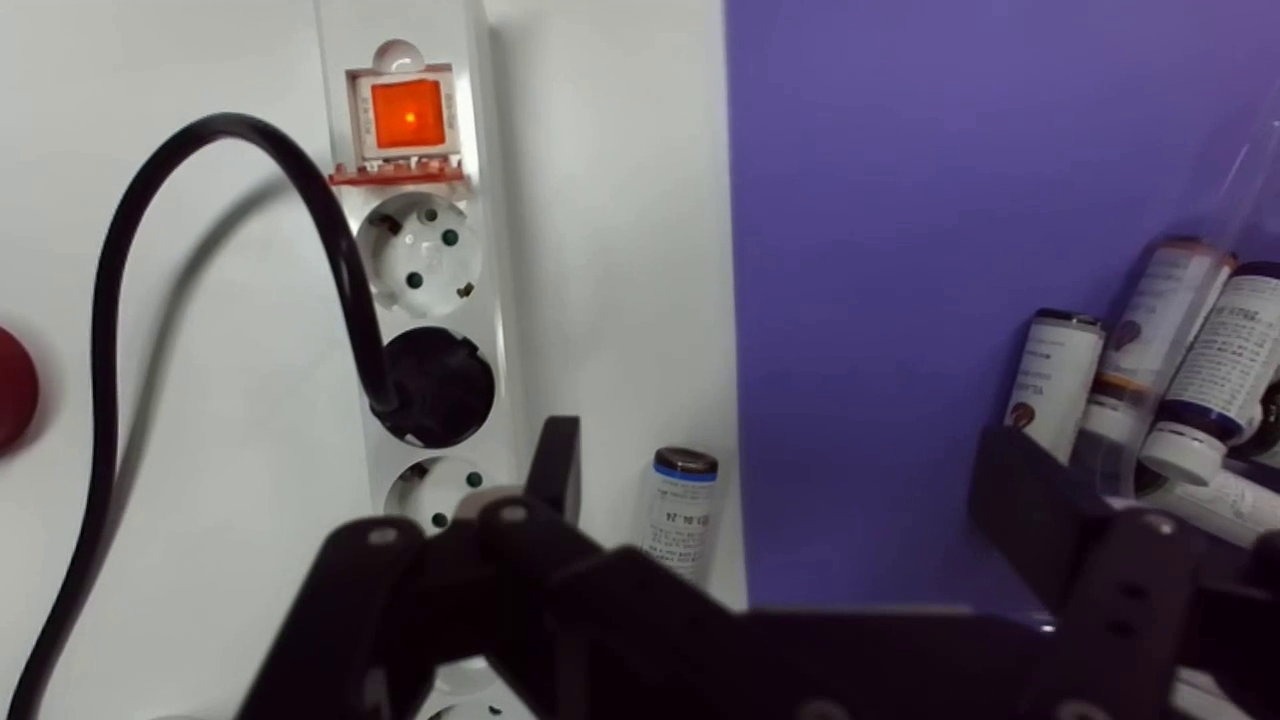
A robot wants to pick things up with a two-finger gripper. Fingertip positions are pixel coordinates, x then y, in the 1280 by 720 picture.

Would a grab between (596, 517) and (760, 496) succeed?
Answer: Yes

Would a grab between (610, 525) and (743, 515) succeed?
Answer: Yes

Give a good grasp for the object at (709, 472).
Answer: [[615, 507], [737, 509]]

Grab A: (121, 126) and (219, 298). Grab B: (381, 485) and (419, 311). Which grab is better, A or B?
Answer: A

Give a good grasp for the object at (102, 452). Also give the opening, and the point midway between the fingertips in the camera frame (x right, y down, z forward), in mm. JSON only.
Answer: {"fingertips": [[251, 243], [416, 135]], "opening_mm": 53, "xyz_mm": [-83, -46, 196]}

